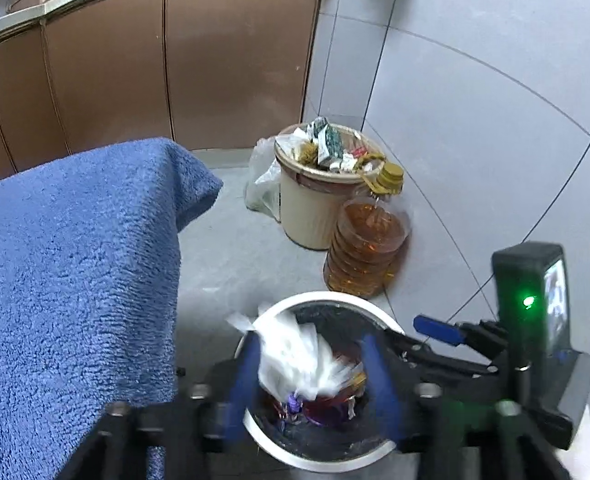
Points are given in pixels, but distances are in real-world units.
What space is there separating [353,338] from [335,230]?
0.255 metres

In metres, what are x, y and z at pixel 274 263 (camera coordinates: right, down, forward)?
(-0.055, 0.063, 0.758)

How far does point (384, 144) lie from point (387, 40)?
29.6cm

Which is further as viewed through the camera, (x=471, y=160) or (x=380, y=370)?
(x=471, y=160)

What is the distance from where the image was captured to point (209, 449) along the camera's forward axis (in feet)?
0.201

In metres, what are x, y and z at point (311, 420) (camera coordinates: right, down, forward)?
(0.025, 0.317, 0.422)

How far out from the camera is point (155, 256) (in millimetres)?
202

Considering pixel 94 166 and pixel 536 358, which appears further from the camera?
pixel 94 166

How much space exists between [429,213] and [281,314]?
35.8cm

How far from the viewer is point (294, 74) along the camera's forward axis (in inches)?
31.56

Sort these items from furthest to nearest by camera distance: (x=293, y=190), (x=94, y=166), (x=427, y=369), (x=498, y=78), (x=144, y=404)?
1. (x=293, y=190)
2. (x=498, y=78)
3. (x=94, y=166)
4. (x=427, y=369)
5. (x=144, y=404)

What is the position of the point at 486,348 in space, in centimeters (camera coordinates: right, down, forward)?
(15.1, 8.3, 17.3)

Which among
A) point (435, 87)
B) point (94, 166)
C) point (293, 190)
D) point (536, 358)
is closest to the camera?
point (536, 358)

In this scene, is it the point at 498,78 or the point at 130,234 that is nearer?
the point at 130,234

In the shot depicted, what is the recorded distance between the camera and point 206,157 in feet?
3.204

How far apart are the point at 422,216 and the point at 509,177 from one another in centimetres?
24.3

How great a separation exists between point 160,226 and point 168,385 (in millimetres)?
127

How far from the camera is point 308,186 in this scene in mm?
618

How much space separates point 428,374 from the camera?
15.3 cm

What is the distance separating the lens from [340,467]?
0.236m

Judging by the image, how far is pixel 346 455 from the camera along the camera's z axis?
0.855ft

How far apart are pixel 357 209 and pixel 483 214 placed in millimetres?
267

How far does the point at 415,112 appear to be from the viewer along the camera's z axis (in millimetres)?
525
